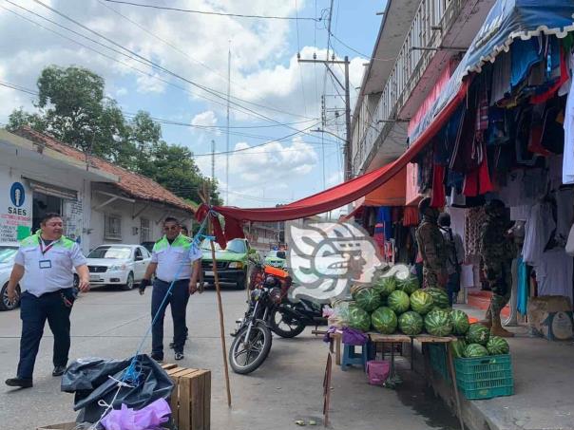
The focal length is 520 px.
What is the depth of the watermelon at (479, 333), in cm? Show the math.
Edges: (466, 331), (489, 336)
True size ~ 21.0 cm
Apparent size = sqrt((489 - 466)**2 + (336 - 331)**2) = 24 px
Depth = focal length * true size / apparent size = 520 * 21.0 / 24 = 455.0 cm
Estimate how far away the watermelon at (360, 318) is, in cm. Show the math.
Edges: (357, 306), (357, 330)
True size ~ 22.2 cm
Apparent size = 330 - 306 = 24 px
Depth = focal length * true size / apparent size = 520 * 22.2 / 24 = 481.0 cm
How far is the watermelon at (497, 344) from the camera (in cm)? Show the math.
Edges: (485, 346), (509, 346)
True size ~ 21.2 cm
Apparent size = 509 - 485 = 24 px
Depth = focal length * true size / apparent size = 520 * 21.2 / 24 = 459.3 cm
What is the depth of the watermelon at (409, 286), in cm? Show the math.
Edges: (396, 285), (420, 285)
True size ~ 23.1 cm
Apparent size = 420 - 396 = 24 px
Depth = focal length * true size / apparent size = 520 * 23.1 / 24 = 500.5 cm
